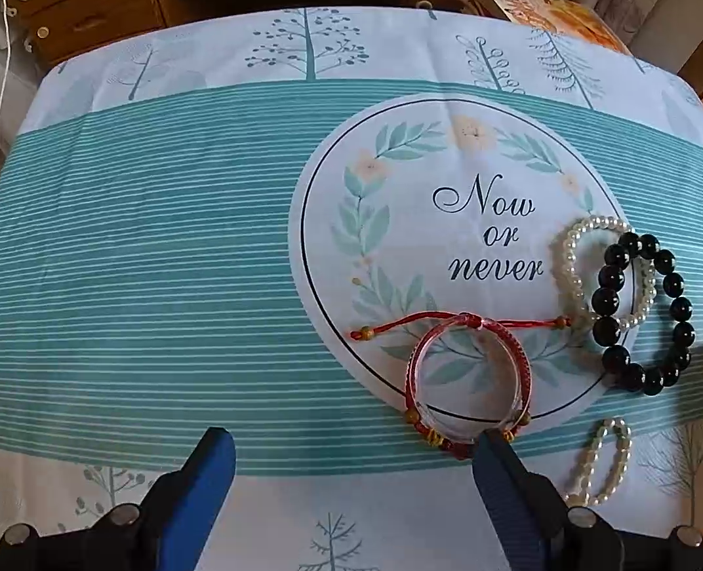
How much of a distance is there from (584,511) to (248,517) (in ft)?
0.45

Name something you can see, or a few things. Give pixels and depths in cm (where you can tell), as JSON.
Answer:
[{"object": "clear ring", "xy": [466, 385]}, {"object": "white printed circle", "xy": [456, 254], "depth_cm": 19.6}, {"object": "teal-striped tablecloth", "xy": [154, 280], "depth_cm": 18.5}, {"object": "smaller elongated pearl bracelet", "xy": [603, 462]}, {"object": "white pearl-bead bracelet", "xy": [580, 254]}]

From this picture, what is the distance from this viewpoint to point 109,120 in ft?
0.74

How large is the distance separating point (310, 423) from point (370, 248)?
0.09 meters

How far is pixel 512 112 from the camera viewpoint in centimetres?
23.8

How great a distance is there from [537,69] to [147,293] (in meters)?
0.31

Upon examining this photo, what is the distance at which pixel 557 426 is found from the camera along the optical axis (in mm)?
167

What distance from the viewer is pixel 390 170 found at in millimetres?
213

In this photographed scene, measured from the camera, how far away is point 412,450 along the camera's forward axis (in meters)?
0.16

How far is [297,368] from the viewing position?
0.17 metres

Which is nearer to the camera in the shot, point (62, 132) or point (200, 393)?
point (200, 393)

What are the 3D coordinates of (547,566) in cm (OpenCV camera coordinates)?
(3.9, 5.4, 5.8)

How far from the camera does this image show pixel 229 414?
0.17 m

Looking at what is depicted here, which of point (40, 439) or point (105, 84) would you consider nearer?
point (40, 439)

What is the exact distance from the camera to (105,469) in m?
0.15

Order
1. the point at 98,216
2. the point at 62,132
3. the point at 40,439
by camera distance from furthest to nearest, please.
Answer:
1. the point at 62,132
2. the point at 98,216
3. the point at 40,439

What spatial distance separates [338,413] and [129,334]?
10.9 cm

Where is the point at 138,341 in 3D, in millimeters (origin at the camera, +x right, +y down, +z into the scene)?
(-103, 25, 175)
